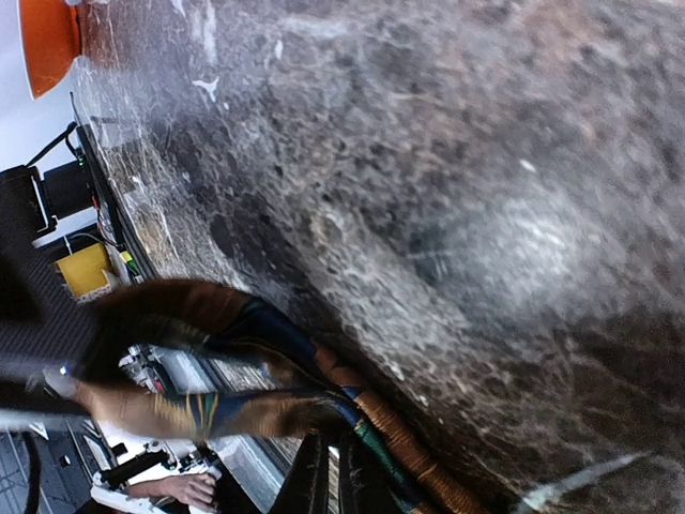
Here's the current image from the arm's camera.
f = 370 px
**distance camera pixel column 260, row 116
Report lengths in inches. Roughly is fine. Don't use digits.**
Three inches

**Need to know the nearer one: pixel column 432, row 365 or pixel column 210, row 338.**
Pixel column 432, row 365

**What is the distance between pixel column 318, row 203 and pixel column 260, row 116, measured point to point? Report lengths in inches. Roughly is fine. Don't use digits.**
One inch

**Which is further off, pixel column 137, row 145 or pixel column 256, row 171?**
Pixel column 137, row 145

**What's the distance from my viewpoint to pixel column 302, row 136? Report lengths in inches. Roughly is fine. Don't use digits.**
Three inches

